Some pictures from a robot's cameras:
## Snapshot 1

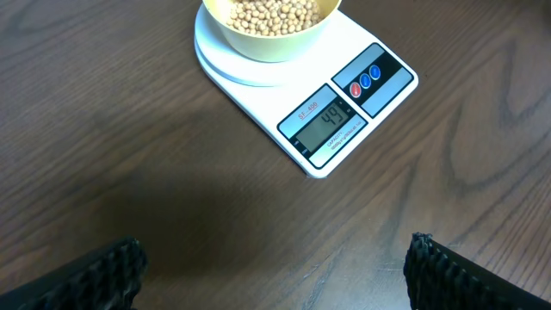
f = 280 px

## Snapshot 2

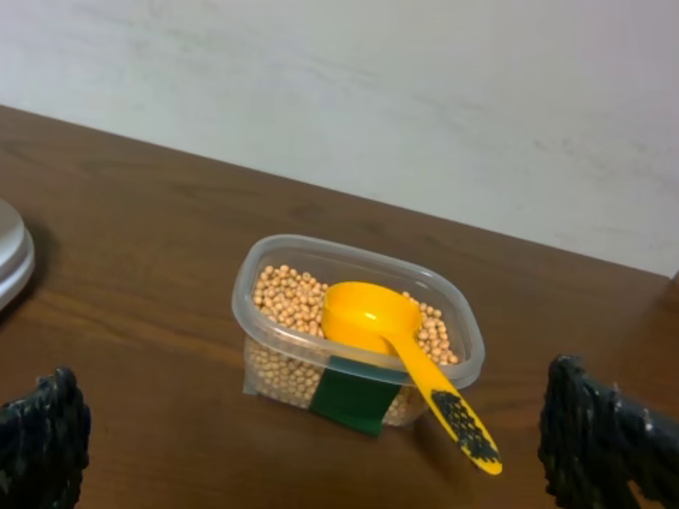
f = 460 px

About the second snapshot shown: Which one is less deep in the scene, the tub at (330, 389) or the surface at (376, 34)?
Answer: The tub at (330, 389)
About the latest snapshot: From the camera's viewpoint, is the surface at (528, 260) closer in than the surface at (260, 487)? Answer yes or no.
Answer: No
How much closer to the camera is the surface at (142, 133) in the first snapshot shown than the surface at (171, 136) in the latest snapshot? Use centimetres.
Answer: 30.8 cm
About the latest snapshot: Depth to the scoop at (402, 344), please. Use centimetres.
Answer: 26.6 cm
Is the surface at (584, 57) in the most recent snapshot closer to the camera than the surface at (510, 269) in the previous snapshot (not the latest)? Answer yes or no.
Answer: No
